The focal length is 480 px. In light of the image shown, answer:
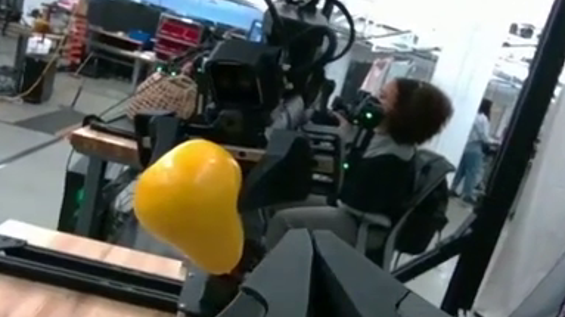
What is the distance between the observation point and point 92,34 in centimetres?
533.1

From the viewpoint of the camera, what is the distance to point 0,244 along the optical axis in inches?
28.42

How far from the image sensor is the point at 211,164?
12.87 inches

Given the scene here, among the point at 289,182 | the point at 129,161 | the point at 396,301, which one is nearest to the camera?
the point at 396,301

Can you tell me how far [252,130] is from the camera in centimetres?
41.9

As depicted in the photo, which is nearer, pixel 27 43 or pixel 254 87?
pixel 254 87

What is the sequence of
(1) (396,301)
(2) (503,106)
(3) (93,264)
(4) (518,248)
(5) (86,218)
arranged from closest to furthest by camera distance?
(1) (396,301) → (3) (93,264) → (5) (86,218) → (4) (518,248) → (2) (503,106)

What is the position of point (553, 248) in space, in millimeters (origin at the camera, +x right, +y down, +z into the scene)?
(1569, 521, 2759)

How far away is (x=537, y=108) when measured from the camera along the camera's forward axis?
0.68 m

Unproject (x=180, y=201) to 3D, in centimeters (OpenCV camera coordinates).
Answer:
(-6.7, 2.8, 31.3)

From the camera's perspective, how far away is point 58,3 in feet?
17.09

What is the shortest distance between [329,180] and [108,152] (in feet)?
4.65

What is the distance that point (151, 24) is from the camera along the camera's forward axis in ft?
17.50

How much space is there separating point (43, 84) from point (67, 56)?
0.41 metres

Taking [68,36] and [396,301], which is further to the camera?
[68,36]

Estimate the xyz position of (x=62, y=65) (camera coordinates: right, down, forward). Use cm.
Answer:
(-250.0, -105.6, 539.4)

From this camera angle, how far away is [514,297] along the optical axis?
2924mm

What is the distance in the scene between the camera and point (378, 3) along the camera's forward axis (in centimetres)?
502.5

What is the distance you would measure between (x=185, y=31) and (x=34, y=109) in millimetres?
1858

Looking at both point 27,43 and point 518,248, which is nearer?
point 518,248

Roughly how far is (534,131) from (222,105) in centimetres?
48.6

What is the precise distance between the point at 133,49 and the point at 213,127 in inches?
211.81

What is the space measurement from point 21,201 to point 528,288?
3171mm
